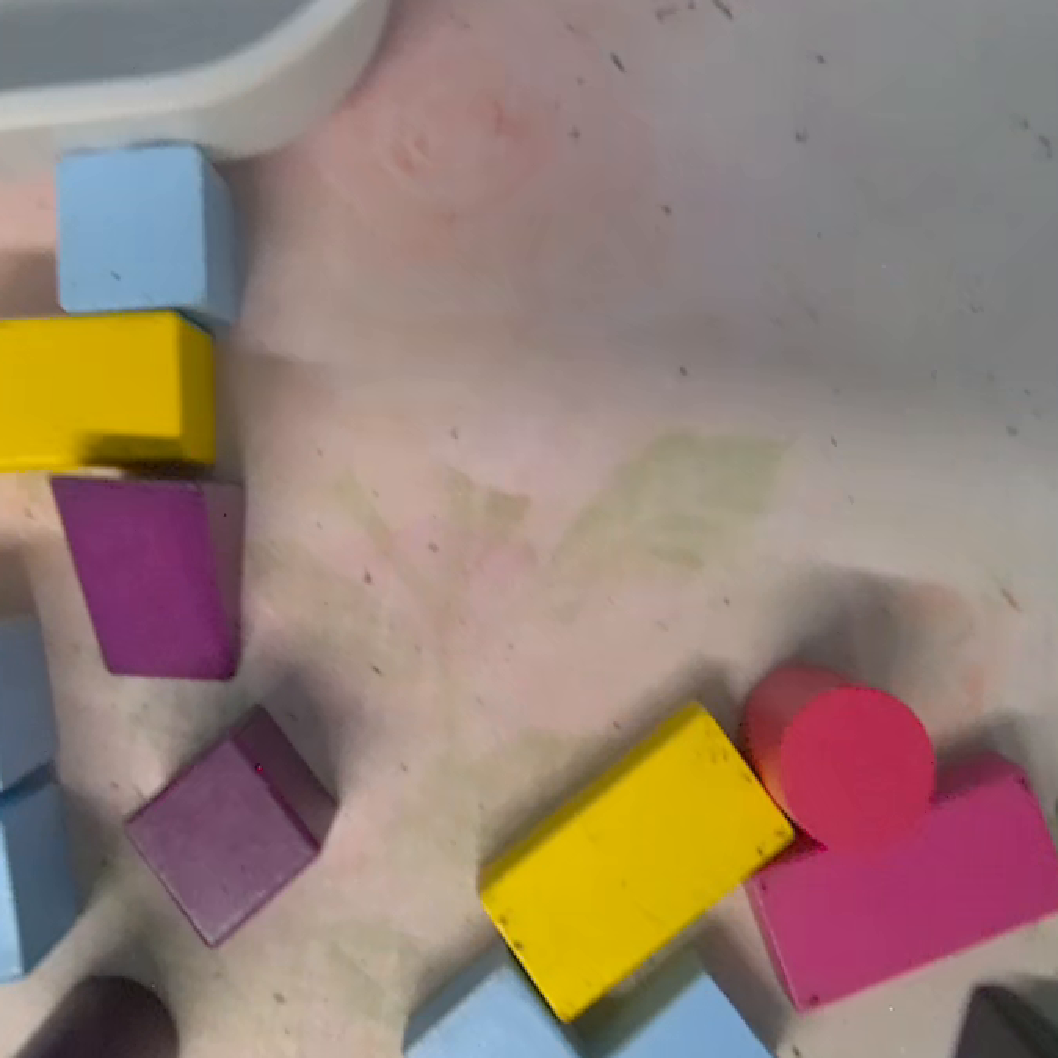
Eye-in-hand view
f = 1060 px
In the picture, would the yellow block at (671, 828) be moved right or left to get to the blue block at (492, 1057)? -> Left
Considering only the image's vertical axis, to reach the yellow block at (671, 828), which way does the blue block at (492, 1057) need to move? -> Up
